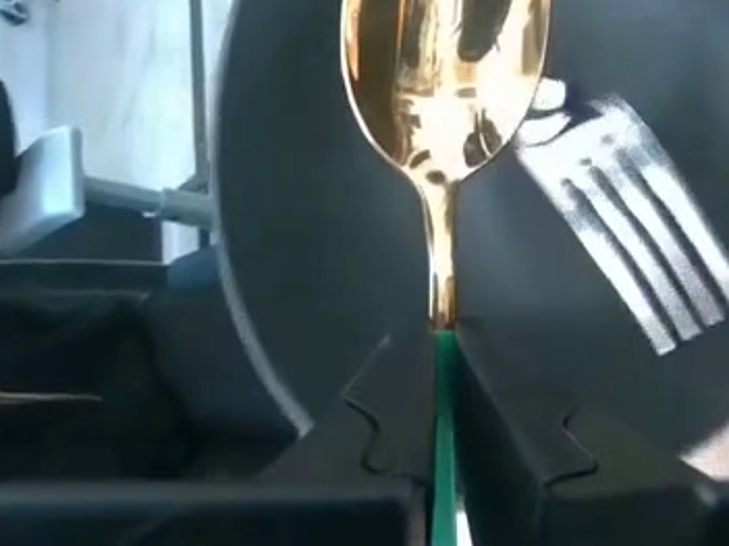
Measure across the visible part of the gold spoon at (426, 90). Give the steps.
Physical size ≈ 3.0 cm
Endpoints: (347, 90), (534, 90)
Size in pixels = 534 − 347 = 187 px
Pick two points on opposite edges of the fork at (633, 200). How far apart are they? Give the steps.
Physical size ≈ 3.0 cm
Endpoints: (579, 240), (675, 171)
Size in pixels = √((675 − 579)² + (240 − 171)²) = 118 px
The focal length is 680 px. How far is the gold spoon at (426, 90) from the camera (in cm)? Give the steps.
Distance = focal length × physical size ÷ size in pixels = 680 × 3.0 ÷ 187 = 10.9 cm
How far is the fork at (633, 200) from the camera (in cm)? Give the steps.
Distance = focal length × physical size ÷ size in pixels = 680 × 3.0 ÷ 118 = 17.3 cm
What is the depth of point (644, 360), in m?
0.165
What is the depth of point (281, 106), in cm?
17.7
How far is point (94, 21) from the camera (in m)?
2.384
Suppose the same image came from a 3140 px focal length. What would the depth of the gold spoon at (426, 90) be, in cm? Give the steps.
Distance = focal length × physical size ÷ size in pixels = 3140 × 3.0 ÷ 187 = 50.4 cm
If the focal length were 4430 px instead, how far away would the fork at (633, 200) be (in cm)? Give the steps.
Distance = focal length × physical size ÷ size in pixels = 4430 × 3.0 ÷ 118 = 112.6 cm
